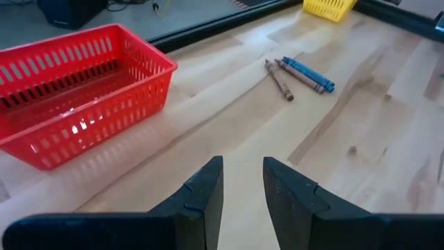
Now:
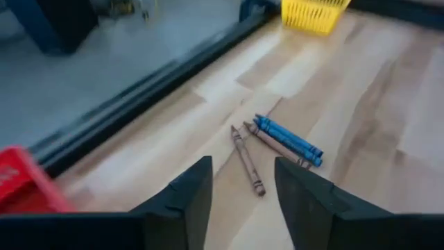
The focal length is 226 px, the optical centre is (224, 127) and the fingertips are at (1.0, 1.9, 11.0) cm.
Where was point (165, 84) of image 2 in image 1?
[212, 25]
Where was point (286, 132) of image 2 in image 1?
[307, 69]
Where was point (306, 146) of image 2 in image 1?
[322, 79]
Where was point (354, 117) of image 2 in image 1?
[356, 72]
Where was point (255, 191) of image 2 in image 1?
[285, 97]
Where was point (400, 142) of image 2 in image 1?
[389, 90]
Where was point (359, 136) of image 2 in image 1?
[359, 82]
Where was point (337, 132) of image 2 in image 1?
[344, 77]
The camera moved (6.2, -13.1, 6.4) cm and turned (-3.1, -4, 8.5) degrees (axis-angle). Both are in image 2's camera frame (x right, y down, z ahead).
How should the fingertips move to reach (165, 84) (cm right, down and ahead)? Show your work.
In image 1: (212, 25)
Lens distortion: small
Corrected for the turn = (212, 25) rotated by (3.1, 4, -8.5) degrees = (211, 12)
Disparity in y = 12 - 84 = -72 px
Pixels from centre = 12 - 127 = -115 px
Depth = (focal length · move down - pixels from centre · move ahead) / disparity = (226 · (-13.1) - (-115) · 6.4) / (-72) = (-2960.6 - (-736)) / (-72) = -2224.6 / (-72) = 30.9 cm
Right of the camera = (x - centre x) · depth / focal length = (165 - 224) · 30.9 / 226 = -8.1 cm
Down from the camera = (y - centre y) · depth / focal length = (84 - 127) · 30.9 / 226 = -5.9 cm
Offset = (right, down, depth) - fingertips = (-8.1, -5.9, 30.9) - (1.0, 1.9, 11.0) = (-9.1, -7.8, 19.9) cm
Between the fingers? no
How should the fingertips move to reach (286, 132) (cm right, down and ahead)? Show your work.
In image 1: (307, 69)
Lens distortion: small
Corrected for the turn = (307, 69) rotated by (3.1, 4, -8.5) degrees = (316, 41)
Disparity in y = 41 - 132 = -91 px
Pixels from centre = 41 - 127 = -86 px
Depth = (focal length · move down - pixels from centre · move ahead) / disparity = (226 · (-13.1) - (-86) · 6.4) / (-91) = (-2960.6 - (-550.4)) / (-91) = -2410.2 / (-91) = 26.5 cm
Right of the camera ≈ 7.4 cm
Down from the camera ≈ 0.7 cm
Offset = (right, down, depth) - fingertips = (7.4, 0.7, 26.5) - (1.0, 1.9, 11.0) = (6.4, -1.2, 15.5) cm
Between the fingers? no
